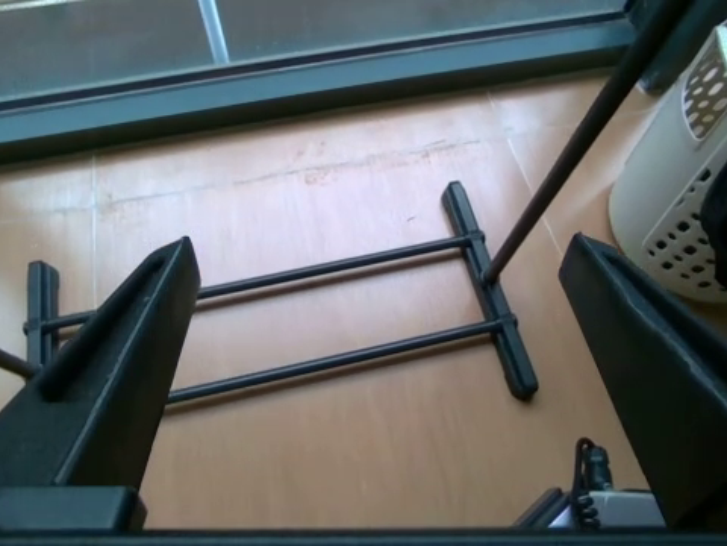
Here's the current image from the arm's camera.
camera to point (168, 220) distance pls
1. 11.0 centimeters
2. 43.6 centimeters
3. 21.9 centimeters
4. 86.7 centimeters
4
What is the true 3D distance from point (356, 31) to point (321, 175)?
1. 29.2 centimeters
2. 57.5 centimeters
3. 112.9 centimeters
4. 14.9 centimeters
1
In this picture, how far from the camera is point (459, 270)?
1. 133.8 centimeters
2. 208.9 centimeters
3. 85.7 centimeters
3
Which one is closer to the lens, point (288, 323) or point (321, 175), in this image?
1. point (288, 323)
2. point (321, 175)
1
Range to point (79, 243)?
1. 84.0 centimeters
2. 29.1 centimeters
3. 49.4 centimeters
1
